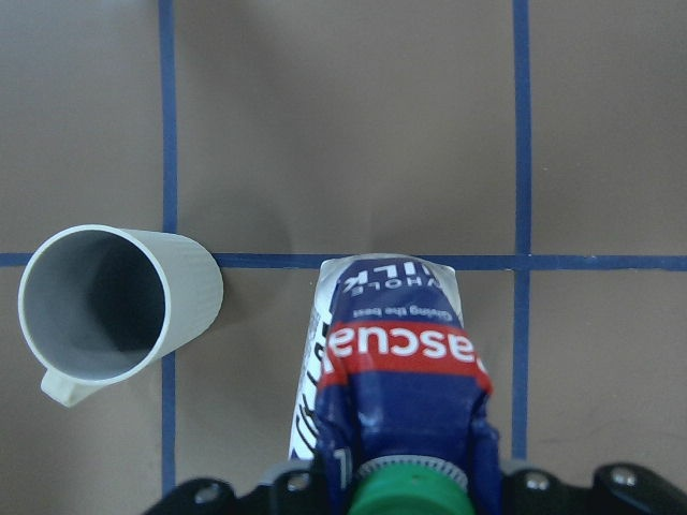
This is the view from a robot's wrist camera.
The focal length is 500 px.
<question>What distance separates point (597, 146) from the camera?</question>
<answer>32.5 cm</answer>
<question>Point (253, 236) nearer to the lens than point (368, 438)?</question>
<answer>nope</answer>
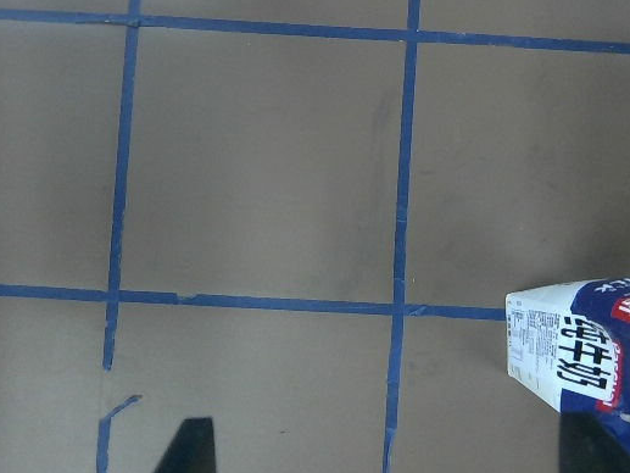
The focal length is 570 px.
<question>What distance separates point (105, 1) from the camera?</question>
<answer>49.4 cm</answer>
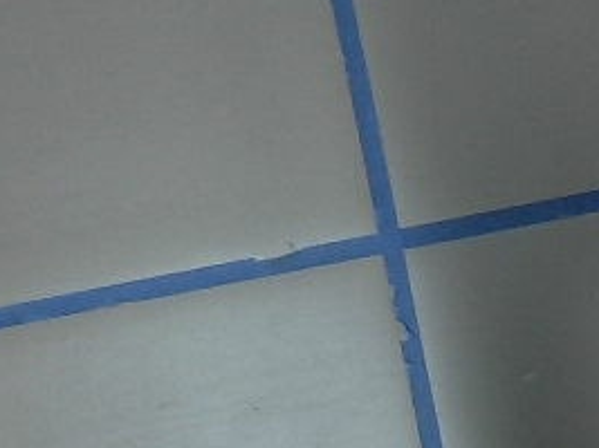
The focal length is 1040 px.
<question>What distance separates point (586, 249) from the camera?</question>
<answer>47.1 cm</answer>
